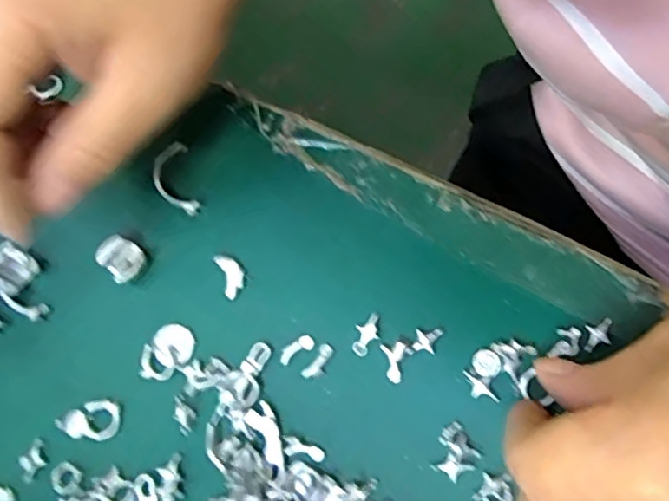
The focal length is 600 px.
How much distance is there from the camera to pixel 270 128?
265 millimetres

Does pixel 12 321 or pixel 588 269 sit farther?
pixel 12 321

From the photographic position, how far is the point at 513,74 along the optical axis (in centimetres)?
32.4

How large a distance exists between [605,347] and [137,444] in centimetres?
17.7

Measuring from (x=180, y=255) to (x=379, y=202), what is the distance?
8.4 cm

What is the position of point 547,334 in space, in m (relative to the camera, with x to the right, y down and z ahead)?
(0.079, 0.031, 0.215)

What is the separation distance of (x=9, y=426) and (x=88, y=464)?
0.124 feet

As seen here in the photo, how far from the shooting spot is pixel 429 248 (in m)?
0.236

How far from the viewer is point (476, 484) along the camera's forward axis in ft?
0.687

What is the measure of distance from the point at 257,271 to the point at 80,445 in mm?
90

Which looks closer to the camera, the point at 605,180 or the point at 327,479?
the point at 327,479

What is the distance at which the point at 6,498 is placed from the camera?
0.839ft

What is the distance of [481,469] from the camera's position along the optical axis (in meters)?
0.211

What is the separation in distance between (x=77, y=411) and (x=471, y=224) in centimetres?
16.7

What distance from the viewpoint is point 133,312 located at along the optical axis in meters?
0.260

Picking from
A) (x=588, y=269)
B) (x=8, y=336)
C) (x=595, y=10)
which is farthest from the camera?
(x=8, y=336)

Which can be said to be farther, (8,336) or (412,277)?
(8,336)

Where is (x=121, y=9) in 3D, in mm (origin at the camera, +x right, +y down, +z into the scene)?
(-65, -76, 199)

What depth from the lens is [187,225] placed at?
0.263m

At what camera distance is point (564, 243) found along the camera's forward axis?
0.729ft

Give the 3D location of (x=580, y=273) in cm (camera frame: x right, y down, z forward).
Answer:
(9.3, 0.9, 21.7)

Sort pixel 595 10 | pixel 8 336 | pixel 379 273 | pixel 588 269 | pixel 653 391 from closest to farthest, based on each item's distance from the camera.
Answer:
1. pixel 653 391
2. pixel 595 10
3. pixel 588 269
4. pixel 379 273
5. pixel 8 336

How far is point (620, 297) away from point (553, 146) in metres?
0.135
